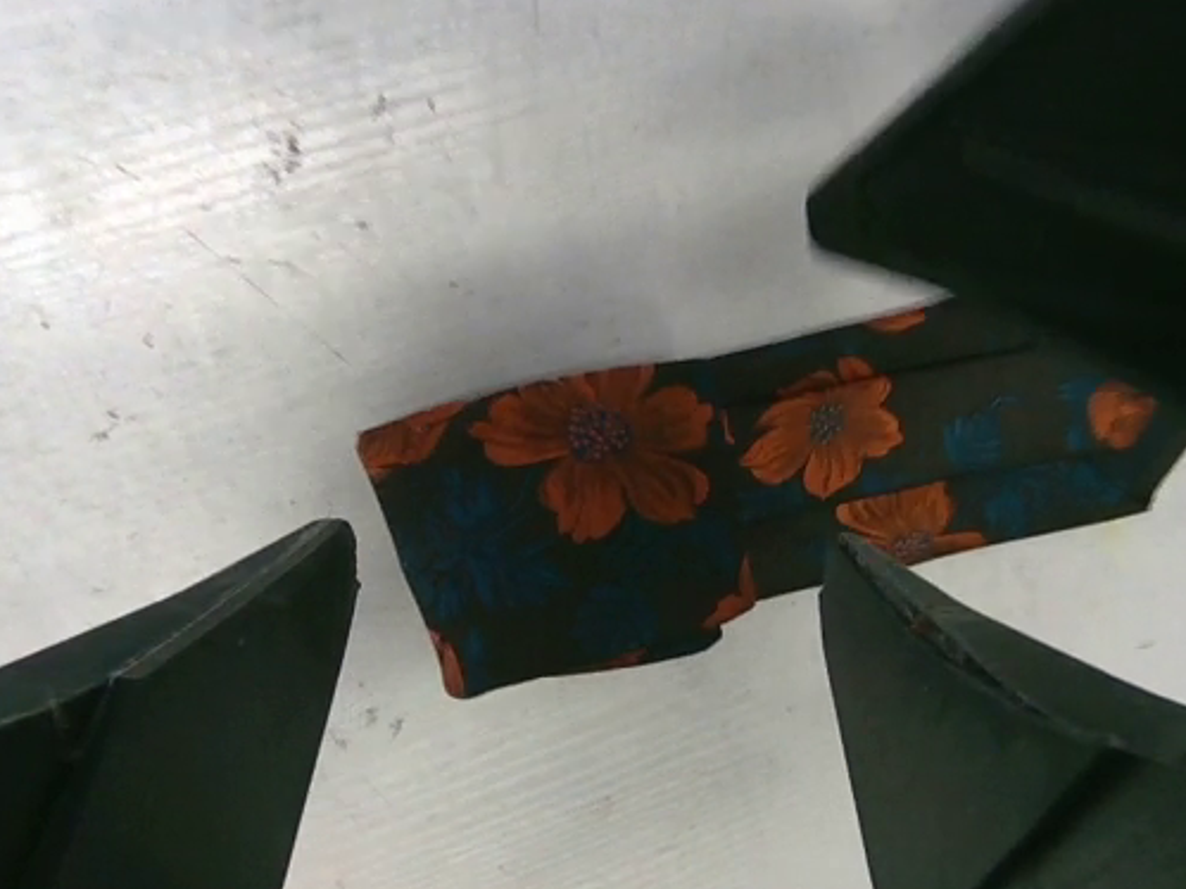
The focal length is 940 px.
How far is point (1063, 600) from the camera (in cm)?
29.3
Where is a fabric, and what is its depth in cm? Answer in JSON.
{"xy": [590, 519], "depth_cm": 20.0}
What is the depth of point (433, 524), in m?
0.208
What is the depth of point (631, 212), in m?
0.242
